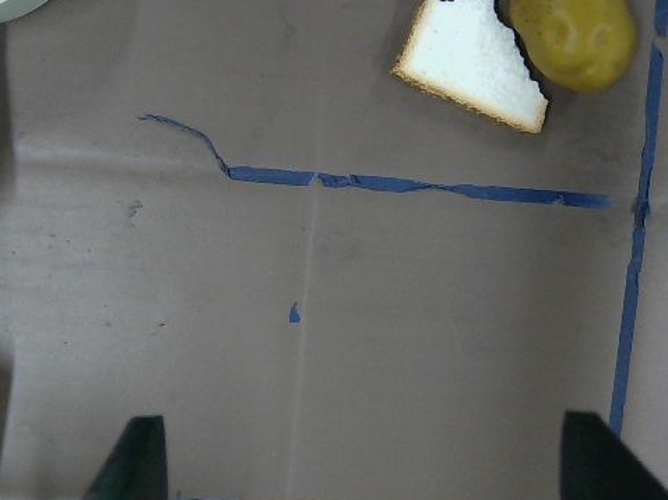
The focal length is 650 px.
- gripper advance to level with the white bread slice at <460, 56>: 28.9 cm.
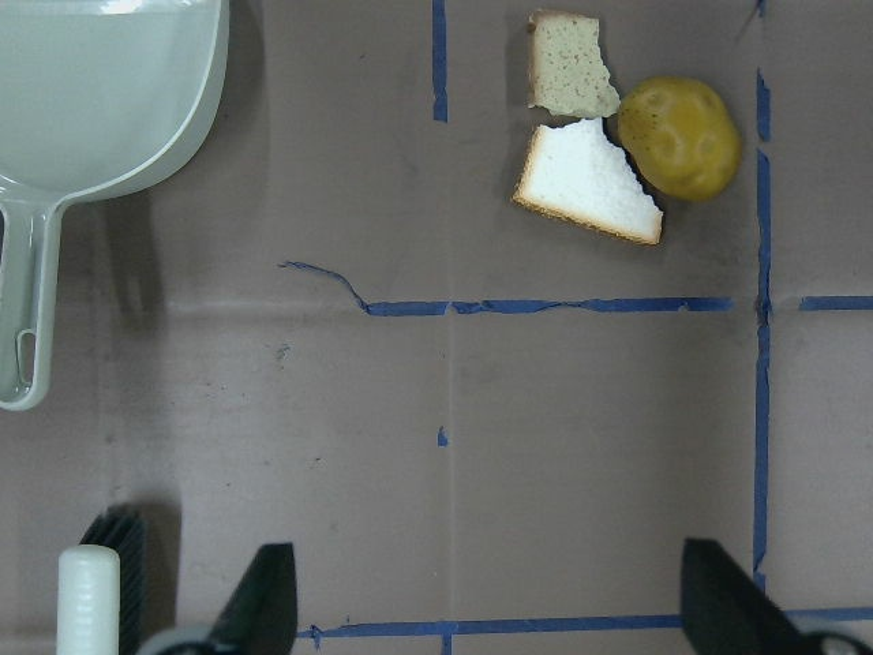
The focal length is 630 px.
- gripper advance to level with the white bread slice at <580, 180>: 30.3 cm.
